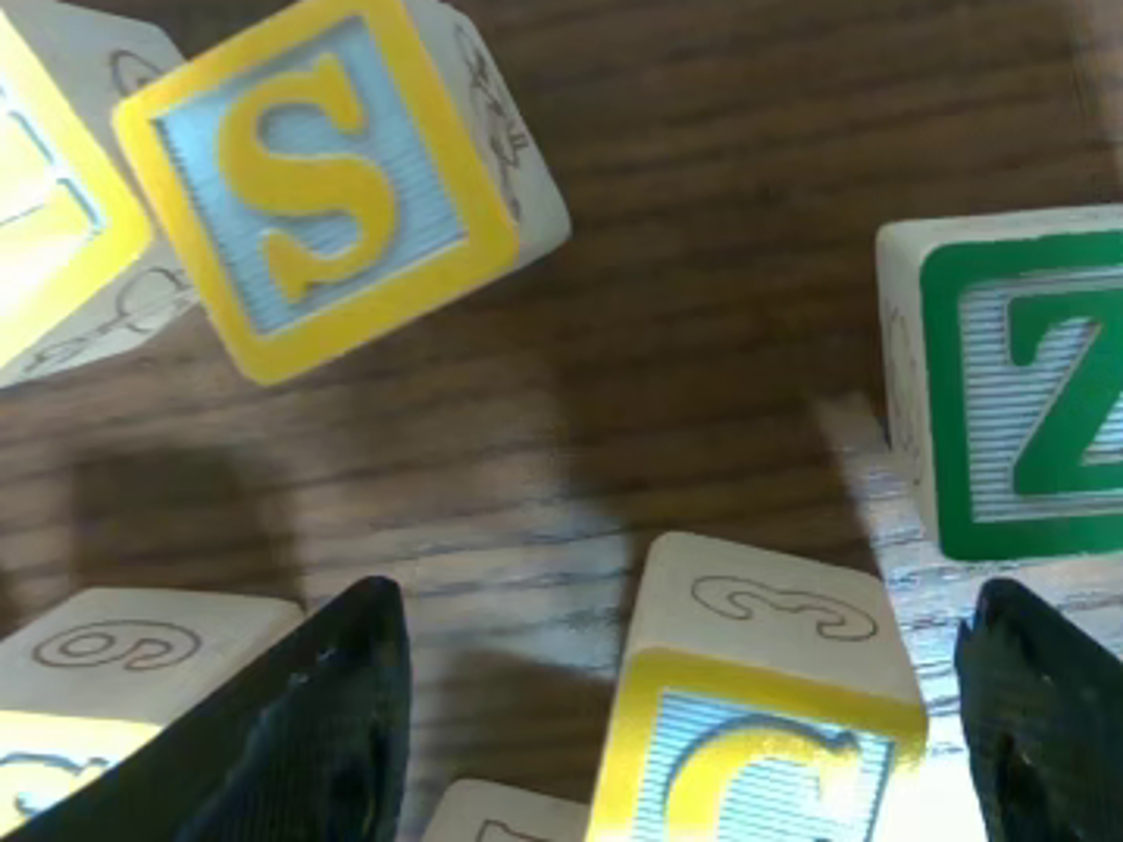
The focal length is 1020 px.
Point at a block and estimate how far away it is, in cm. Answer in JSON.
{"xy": [333, 151], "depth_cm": 9.2}
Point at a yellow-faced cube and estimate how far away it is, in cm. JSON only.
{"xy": [20, 730], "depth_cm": 10.0}
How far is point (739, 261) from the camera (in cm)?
12.0
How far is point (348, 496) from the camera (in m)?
0.13
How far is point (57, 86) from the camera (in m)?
0.09
